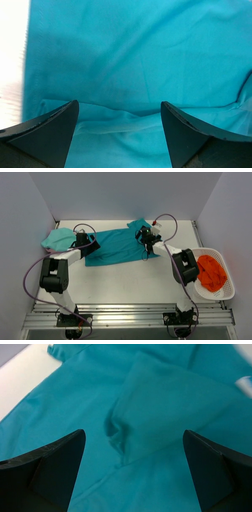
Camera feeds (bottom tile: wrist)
Query: Relative to where the hand is now, is the small white label at 249,386 left or right?
Result: Confirmed: right.
Query: Camera distance of the small white label at 249,386? Answer in inches.
Result: 8 inches from the camera.
